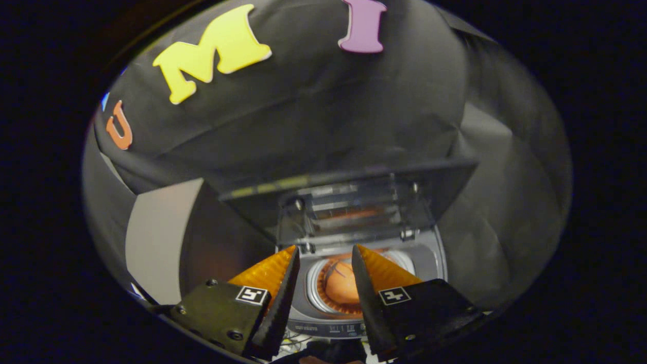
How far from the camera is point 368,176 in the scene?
0.168 meters

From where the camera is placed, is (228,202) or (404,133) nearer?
(228,202)

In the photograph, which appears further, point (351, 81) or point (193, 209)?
point (351, 81)

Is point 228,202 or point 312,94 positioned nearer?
point 228,202

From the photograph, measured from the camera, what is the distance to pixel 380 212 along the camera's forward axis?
218 millimetres

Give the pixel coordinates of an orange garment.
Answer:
[340, 287]

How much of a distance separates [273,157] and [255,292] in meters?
0.571

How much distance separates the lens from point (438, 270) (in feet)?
0.796

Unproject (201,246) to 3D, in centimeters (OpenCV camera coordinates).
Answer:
(-19.5, 11.4, 19.5)

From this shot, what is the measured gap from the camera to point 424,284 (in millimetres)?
66

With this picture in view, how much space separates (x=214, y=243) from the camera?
226 mm

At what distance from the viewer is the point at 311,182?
0.173 metres

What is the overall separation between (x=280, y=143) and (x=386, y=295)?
0.558 meters

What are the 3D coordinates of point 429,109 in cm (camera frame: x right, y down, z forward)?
(36.0, -29.2, 44.5)

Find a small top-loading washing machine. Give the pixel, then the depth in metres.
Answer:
(431, 261), 0.262 metres

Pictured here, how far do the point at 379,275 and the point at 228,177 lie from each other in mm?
681

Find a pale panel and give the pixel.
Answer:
(155, 242)

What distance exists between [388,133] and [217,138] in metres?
0.599

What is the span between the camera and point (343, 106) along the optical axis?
1.541ft

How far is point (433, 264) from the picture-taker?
0.255m
